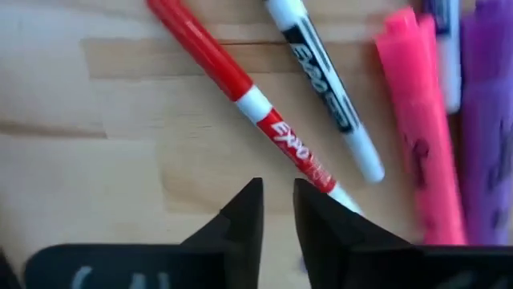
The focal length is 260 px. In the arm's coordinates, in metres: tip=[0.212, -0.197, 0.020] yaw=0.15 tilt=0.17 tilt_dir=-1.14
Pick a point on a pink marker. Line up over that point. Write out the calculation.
Pink marker: at (421, 128)
Going straight down, the gripper lands at: (276, 160)
Gap right in the image ≈ 0.059 m
Gap up in the image ≈ 0.023 m
Image right, in the arm's axes = (cos(yaw), sin(yaw)) = (cos(0.15), sin(0.15)) = (0.989, 0.149)
Image up, in the arm's axes = (-sin(yaw), cos(yaw)) = (-0.149, 0.989)
Move = gap right · image right + gap up · image up = 0.059 · (0.989, 0.149) + 0.023 · (-0.149, 0.989) = (0.055, 0.032) m
New position = tip + move = (0.212, -0.197) + (0.055, 0.032) = (0.267, -0.165) m
Distance to move = √(0.055² + 0.032²) = 0.064 m
Lined up before moving (within 0.02 m)? 0.064 ≥ 0.02, so no
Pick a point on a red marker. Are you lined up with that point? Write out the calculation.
Red marker: at (233, 84)
Going straight down, the gripper lands at: (276, 160)
Gap right in the image ≈ -0.019 m
Gap up in the image ≈ 0.040 m
Image right, in the arm's axes = (cos(yaw), sin(yaw)) = (cos(0.15), sin(0.15)) = (0.989, 0.149)
Image up, in the arm's axes = (-sin(yaw), cos(yaw)) = (-0.149, 0.989)
Move = gap right · image right + gap up · image up = -0.019 · (0.989, 0.149) + 0.040 · (-0.149, 0.989) = (-0.025, 0.037) m
New position = tip + move = (0.212, -0.197) + (-0.025, 0.037) = (0.187, -0.160) m
Distance to move = √((-0.025)² + 0.037²) = 0.045 m
Lined up (within 0.02 m)? 0.045 ≥ 0.02, so no
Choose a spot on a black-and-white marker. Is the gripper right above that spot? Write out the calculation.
Black-and-white marker: at (321, 79)
Going straight down, the gripper lands at: (276, 160)
Gap right in the image ≈ 0.016 m
Gap up in the image ≈ 0.042 m
Image right, in the arm's axes = (cos(yaw), sin(yaw)) = (cos(0.15), sin(0.15)) = (0.989, 0.149)
Image up, in the arm's axes = (-sin(yaw), cos(yaw)) = (-0.149, 0.989)
Move = gap right · image right + gap up · image up = 0.016 · (0.989, 0.149) + 0.042 · (-0.149, 0.989) = (0.010, 0.044) m
New position = tip + move = (0.212, -0.197) + (0.010, 0.044) = (0.222, -0.153) m
Distance to move = √(0.010² + 0.044²) = 0.045 m
Lined up (within 0.02 m)? 0.045 ≥ 0.02, so no
